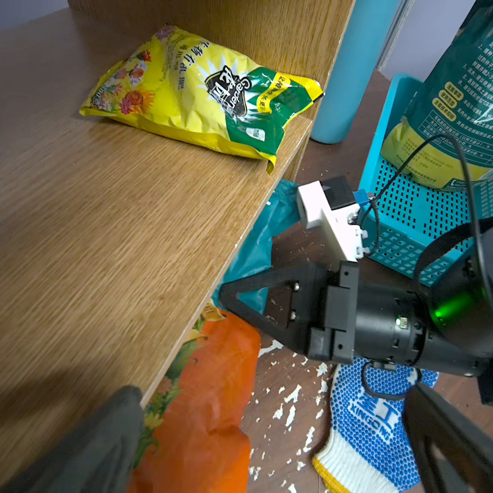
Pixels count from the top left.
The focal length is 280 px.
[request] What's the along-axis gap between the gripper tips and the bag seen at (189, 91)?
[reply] 14.0 centimetres
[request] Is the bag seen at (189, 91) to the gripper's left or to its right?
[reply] left
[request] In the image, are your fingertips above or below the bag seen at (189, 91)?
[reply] below
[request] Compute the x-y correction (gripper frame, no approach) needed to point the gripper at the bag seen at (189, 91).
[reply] left: 5.1 centimetres, up: 8.8 centimetres
